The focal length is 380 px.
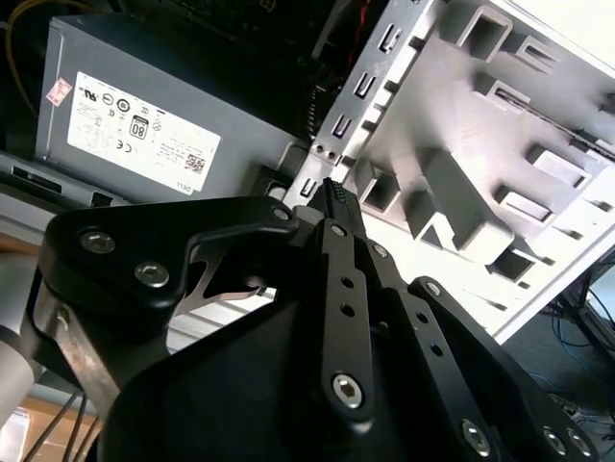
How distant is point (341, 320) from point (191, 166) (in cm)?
16.2

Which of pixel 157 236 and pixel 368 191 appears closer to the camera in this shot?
pixel 157 236

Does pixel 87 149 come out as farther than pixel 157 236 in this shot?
Yes

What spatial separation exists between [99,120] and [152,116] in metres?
0.03

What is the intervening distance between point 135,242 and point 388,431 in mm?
64

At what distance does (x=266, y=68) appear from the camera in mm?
312

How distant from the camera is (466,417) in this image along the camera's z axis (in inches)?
2.74

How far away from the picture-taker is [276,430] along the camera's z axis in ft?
0.20

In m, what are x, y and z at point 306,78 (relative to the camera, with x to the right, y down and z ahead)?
(0.000, -0.127, 0.323)

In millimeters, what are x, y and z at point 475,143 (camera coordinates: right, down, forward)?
(158, -79, 355)

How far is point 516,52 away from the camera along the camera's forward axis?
11.53 inches

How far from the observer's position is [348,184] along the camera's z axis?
0.38 meters

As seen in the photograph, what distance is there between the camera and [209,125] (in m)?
0.20

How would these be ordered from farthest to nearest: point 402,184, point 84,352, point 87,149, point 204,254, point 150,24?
point 402,184, point 150,24, point 87,149, point 204,254, point 84,352

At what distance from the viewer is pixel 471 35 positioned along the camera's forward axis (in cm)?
30.0

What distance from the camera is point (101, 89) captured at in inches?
7.69

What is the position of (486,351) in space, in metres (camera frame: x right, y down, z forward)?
(0.047, 0.032, 0.099)

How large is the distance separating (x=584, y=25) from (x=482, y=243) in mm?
213

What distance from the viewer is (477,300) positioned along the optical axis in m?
0.47

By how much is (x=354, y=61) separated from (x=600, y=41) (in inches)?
10.55

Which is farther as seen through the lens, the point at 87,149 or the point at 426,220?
the point at 426,220

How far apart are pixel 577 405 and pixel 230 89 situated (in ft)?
7.51

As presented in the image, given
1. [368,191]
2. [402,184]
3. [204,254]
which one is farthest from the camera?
[402,184]
